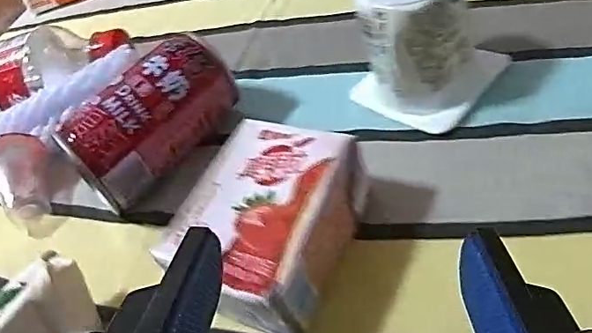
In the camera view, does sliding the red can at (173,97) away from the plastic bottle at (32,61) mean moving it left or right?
right
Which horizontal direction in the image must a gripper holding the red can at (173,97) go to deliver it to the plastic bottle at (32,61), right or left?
left
